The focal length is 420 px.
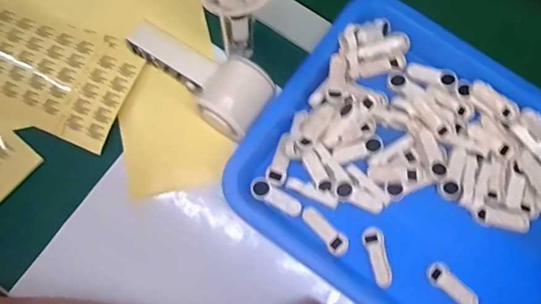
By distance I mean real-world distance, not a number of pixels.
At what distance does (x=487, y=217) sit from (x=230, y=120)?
258 mm

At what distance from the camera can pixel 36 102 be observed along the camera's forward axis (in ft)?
1.339

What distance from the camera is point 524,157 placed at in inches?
15.75

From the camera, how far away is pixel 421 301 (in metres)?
0.379

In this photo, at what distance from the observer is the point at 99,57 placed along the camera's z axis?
41.8 centimetres

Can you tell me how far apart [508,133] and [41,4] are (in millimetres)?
500

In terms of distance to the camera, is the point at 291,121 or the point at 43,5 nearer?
the point at 291,121

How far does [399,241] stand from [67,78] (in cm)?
35.6

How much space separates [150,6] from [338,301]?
0.360 metres

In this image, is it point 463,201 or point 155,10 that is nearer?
point 463,201

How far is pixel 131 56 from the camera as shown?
1.375ft

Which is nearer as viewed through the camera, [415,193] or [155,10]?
[415,193]

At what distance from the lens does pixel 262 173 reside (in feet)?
1.300

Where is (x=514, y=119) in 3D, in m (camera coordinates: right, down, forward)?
(0.237, -0.031, 0.408)

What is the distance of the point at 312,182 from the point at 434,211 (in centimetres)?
11.9

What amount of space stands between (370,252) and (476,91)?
0.622 ft

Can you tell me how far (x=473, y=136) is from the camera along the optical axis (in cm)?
39.8

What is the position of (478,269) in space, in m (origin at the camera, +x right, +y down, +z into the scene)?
(0.191, 0.108, 0.386)

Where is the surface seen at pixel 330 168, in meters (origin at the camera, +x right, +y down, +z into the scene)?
(0.056, 0.015, 0.388)

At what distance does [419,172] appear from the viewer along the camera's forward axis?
0.392 meters

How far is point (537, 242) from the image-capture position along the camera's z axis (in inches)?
15.44
